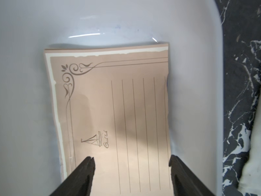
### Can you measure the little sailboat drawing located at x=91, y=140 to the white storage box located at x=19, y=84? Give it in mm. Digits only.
96

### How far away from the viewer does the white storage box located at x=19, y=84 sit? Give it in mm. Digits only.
122

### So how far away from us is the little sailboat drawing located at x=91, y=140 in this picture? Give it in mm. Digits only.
130

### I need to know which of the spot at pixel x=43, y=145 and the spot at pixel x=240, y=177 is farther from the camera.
spot at pixel x=240, y=177

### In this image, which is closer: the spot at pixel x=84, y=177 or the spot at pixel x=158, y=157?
spot at pixel x=84, y=177

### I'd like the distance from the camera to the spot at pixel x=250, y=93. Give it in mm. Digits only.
148

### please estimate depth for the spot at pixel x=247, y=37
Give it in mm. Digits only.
142

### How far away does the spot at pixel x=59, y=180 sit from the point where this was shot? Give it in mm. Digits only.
137

